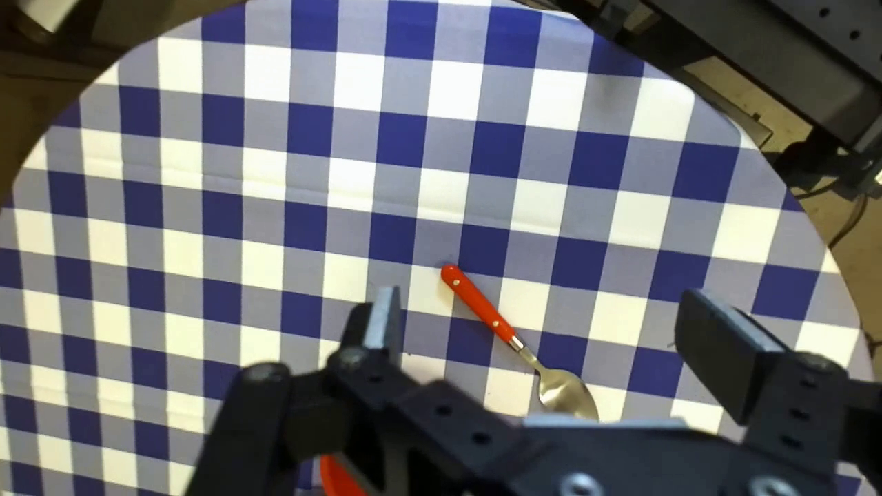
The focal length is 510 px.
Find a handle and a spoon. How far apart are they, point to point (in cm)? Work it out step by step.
Handle: pixel (455, 277), depth ≈ 43.7 cm
Spoon: pixel (565, 397), depth ≈ 45.3 cm
Gap across the image ≈ 14.7 cm
Depth gap = 45.3 − 43.7 = 1.6 cm
Straight-line distance = √(gap across the image² + depth gap²) = √(14.7² + 1.6²) = 14.8 cm
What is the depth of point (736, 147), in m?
0.390
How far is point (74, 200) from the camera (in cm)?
49.0
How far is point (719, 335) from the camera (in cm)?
13.8
